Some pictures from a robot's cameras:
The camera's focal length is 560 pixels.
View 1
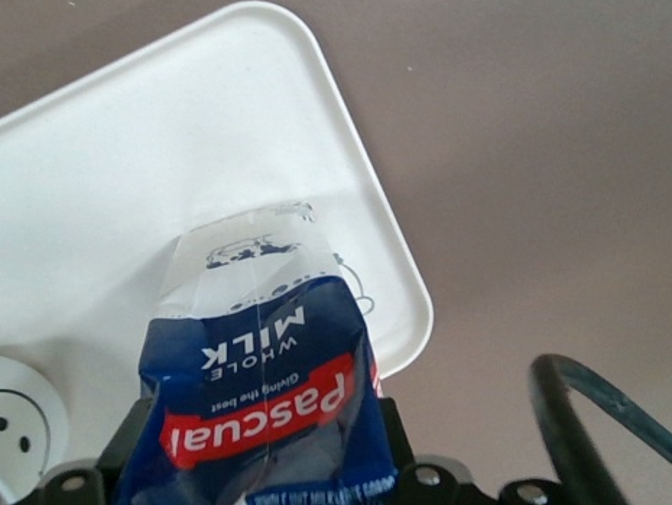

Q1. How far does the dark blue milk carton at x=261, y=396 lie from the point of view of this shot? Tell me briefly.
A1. That's 14.5 centimeters.

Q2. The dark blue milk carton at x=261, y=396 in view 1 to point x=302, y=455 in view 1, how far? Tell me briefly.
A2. My estimate is 2.3 centimeters.

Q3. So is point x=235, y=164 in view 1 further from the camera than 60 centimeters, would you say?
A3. no

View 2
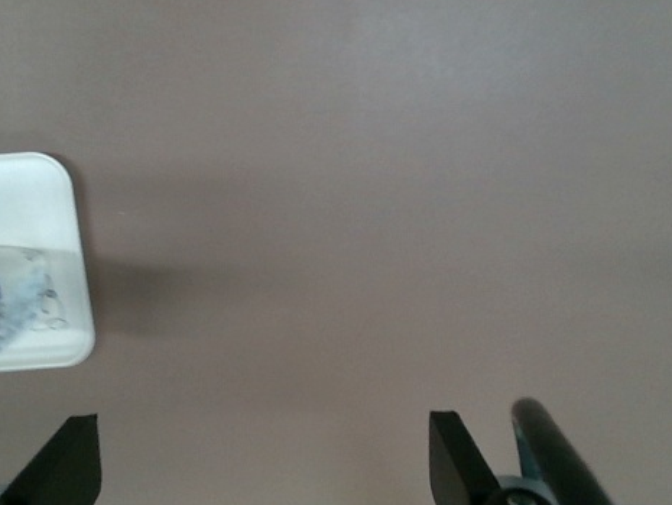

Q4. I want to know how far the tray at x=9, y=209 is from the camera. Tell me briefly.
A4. 52.6 centimeters or so.

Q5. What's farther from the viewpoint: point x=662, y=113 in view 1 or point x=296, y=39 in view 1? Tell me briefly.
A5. That's point x=662, y=113 in view 1.

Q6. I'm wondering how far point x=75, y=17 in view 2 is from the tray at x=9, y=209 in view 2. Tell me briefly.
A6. Looks like 19.5 centimeters.

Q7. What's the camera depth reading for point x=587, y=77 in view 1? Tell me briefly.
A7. About 31.8 centimeters.

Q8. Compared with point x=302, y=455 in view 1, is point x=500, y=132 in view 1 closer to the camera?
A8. no

